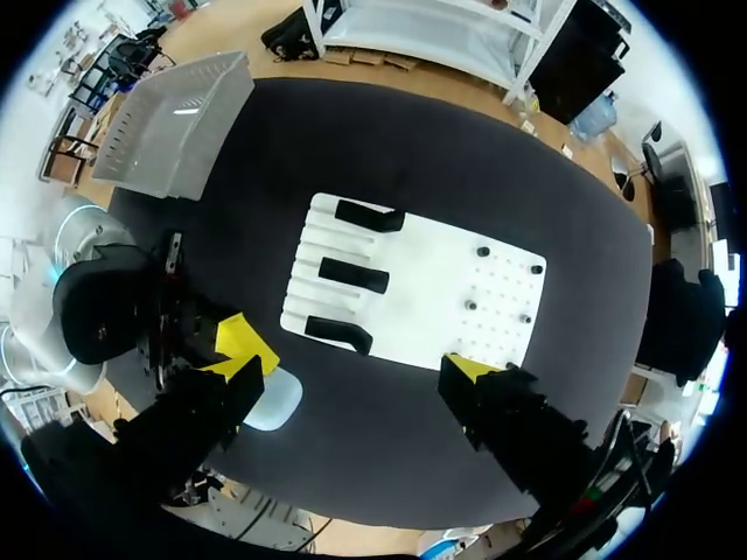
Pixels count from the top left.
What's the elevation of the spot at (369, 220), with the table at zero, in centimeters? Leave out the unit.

2.4

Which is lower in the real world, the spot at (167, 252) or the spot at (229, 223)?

spot at (229, 223)

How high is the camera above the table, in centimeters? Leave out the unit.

26.7

